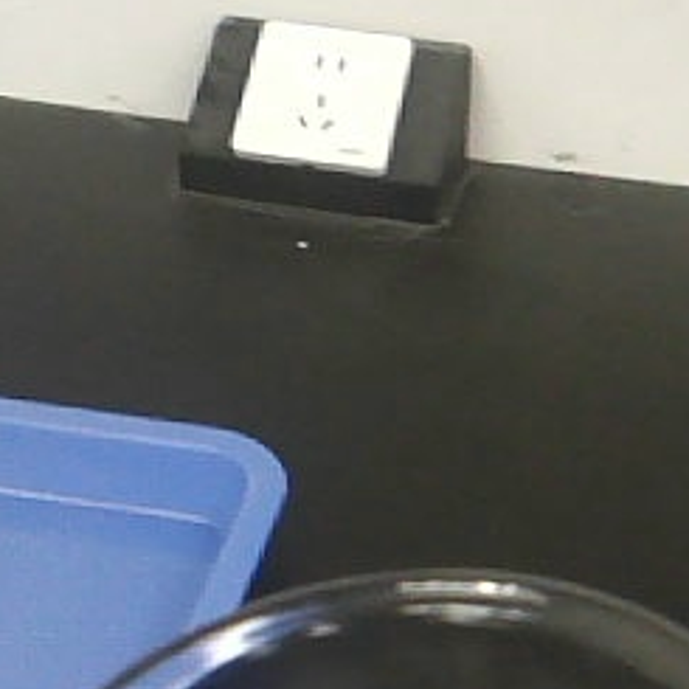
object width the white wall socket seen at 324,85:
8.6 centimeters.
